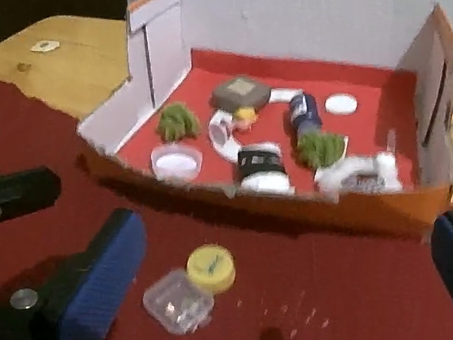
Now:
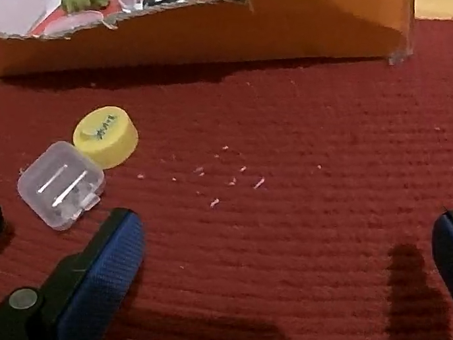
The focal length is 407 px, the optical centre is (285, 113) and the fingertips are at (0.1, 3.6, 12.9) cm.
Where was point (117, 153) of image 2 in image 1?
[222, 285]
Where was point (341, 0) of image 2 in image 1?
[398, 206]
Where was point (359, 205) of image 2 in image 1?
out of view
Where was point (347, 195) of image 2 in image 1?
out of view
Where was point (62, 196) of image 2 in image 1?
[184, 314]
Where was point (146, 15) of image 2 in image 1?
[255, 196]
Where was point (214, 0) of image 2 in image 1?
[309, 197]
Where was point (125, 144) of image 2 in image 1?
[228, 280]
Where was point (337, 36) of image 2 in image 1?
[391, 224]
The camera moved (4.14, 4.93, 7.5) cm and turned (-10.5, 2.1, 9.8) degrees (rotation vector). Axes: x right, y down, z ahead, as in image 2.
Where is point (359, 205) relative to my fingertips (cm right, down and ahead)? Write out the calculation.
Same point in image 1: out of view, so can't triangulate
Depth ~ 14.4 cm
Right of the camera ~ 2.7 cm
Down from the camera ~ 3.4 cm
Offset = (right, down, depth) - fingertips = (2.7, 3.4, 14.4) - (0.1, 3.6, 12.9) = (2.6, -0.2, 1.5) cm
Would the fingertips close on that exact spot? maybe
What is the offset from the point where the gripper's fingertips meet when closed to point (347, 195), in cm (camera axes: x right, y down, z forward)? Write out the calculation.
Same point in image 1: out of view, so can't triangulate
Depth ~ 14.8 cm
Right of the camera = (x - centre x) * depth / focal length = (347 - 285) * 14.8 / 407 = 2.3 cm
Down from the camera = (y - centre y) * depth / focal length = (195 - 113) * 14.8 / 407 = 3.0 cm
Offset = (right, down, depth) - fingertips = (2.3, 3.0, 14.8) - (0.1, 3.6, 12.9) = (2.2, -0.6, 1.9) cm
Would the fingertips close on that exact spot? no
